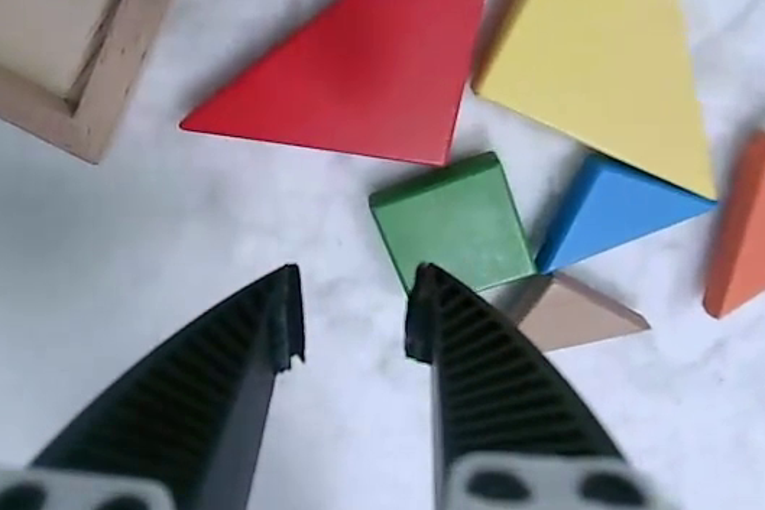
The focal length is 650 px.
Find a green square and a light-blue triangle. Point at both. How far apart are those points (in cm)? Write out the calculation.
Green square: at (450, 218), depth ≈ 16.8 cm
Light-blue triangle: at (615, 204), depth ≈ 16.6 cm
Offset across the image ≈ 4.2 cm
Depth offset = 16.8 − 16.6 = 0.2 cm
Straight-line distance = √(offset across the image² + depth offset²) = √(4.2² + 0.2²) = 4.2 cm
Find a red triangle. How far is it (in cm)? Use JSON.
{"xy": [368, 81], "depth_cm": 15.5}
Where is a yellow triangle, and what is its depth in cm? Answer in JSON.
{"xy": [589, 59], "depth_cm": 15.2}
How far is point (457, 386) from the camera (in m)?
0.10
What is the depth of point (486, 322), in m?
0.11
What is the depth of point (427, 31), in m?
0.15
